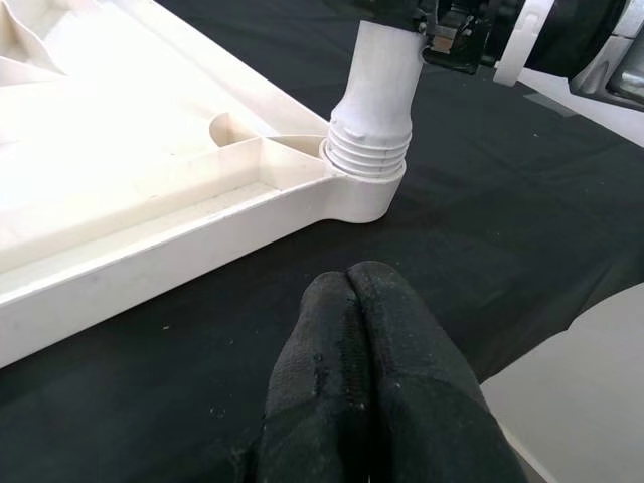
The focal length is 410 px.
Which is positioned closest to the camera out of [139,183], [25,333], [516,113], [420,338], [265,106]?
[420,338]

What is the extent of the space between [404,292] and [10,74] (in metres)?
0.370

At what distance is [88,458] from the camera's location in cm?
16.0

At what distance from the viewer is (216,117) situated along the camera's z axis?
0.290 meters

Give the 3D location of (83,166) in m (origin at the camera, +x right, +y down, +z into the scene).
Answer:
(-0.163, -0.051, 0.273)

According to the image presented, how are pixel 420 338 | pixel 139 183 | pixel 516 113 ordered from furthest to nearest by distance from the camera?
pixel 516 113, pixel 139 183, pixel 420 338

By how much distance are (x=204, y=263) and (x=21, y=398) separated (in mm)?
95

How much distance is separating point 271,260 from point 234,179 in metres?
0.064

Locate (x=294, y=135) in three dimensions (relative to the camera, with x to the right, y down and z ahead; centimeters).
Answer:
(-2.1, -7.1, 27.2)

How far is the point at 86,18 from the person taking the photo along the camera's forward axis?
40.7 centimetres

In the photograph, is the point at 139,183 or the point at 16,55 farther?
the point at 16,55

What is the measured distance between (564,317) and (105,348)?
0.941 ft

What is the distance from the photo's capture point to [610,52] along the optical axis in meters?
0.185

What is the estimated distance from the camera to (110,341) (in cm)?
19.2

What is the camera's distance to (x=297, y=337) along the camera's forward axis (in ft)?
0.241

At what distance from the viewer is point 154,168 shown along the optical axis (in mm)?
229

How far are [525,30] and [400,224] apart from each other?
14.1cm

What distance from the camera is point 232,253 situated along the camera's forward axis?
0.227 meters

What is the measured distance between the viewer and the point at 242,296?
224 millimetres

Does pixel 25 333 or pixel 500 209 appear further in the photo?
pixel 500 209

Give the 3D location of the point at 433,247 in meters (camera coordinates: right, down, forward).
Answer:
(0.074, 0.003, 0.280)

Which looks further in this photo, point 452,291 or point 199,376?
point 452,291

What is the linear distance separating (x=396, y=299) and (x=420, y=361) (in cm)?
1.5
